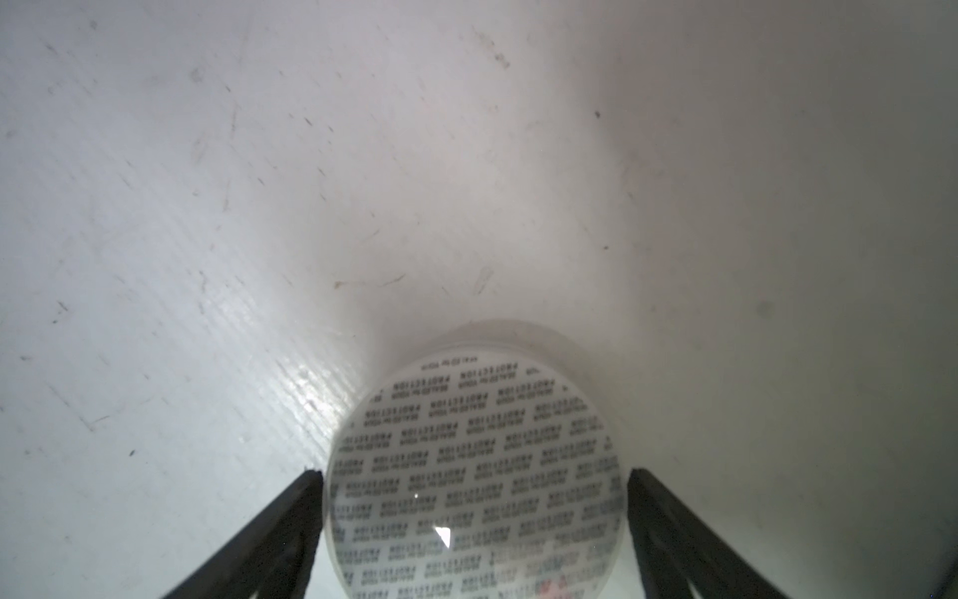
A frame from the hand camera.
distance, fingertips to the silver lid at pixel (477, 441) (cm): 1.7
